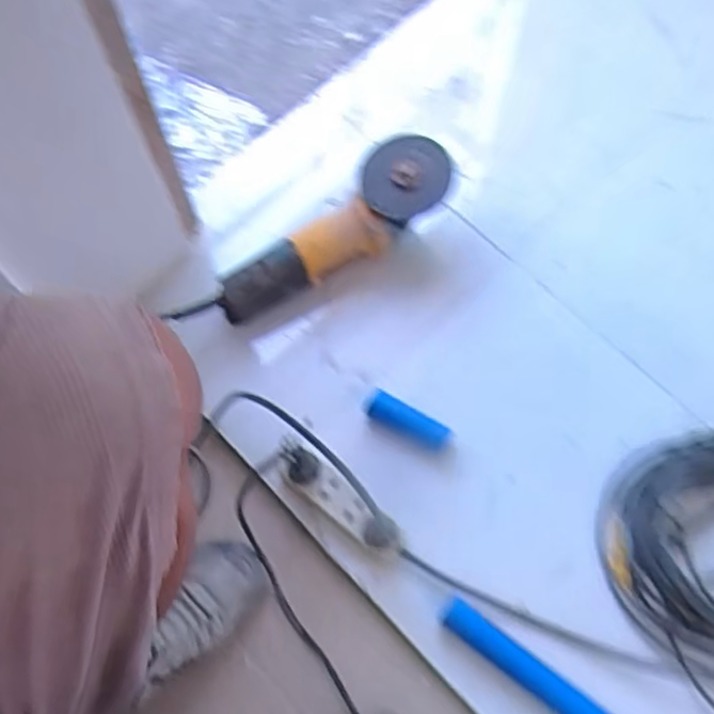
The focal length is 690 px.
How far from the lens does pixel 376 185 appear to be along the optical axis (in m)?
0.769

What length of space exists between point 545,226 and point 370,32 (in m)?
0.465

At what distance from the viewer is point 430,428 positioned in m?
0.737

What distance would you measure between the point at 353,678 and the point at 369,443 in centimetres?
24.8

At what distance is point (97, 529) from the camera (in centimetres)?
29.8

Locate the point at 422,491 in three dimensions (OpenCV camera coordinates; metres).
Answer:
(0.071, 0.151, 0.759)

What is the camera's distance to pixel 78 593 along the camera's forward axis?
302 mm

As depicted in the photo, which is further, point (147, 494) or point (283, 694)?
point (283, 694)

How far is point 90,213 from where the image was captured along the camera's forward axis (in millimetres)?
721

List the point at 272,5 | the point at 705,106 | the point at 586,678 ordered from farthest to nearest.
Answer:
the point at 272,5 > the point at 705,106 > the point at 586,678

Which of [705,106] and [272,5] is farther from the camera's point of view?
[272,5]

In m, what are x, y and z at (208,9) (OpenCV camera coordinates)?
(-0.243, -0.556, 1.169)

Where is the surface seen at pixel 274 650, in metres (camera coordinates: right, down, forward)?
(-0.085, 0.303, 0.680)

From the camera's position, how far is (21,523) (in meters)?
0.287

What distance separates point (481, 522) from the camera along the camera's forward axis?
0.733m

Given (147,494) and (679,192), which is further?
(679,192)

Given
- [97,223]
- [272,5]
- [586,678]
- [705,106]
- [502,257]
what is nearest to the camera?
[586,678]

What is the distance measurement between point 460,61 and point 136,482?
36.67 inches

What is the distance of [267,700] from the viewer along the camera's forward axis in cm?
66.0

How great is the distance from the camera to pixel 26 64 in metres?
0.567

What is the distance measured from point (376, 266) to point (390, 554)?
32.2 cm

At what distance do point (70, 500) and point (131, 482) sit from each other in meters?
0.027

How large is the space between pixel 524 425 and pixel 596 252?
0.232m
